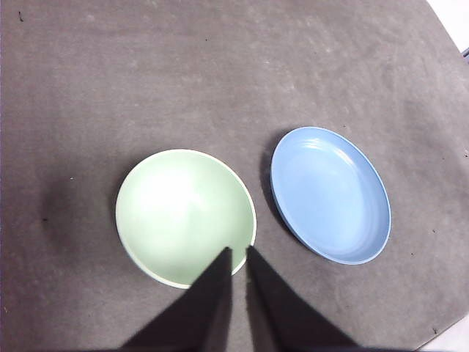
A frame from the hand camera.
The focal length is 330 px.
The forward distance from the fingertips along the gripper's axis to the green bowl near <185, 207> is 0.23 metres.
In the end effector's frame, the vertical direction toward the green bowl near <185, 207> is down.
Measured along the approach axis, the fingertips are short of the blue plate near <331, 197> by 0.33 metres.
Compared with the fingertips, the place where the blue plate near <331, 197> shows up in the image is higher.
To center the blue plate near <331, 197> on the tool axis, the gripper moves 0.13 metres to the right and 0.12 metres down.
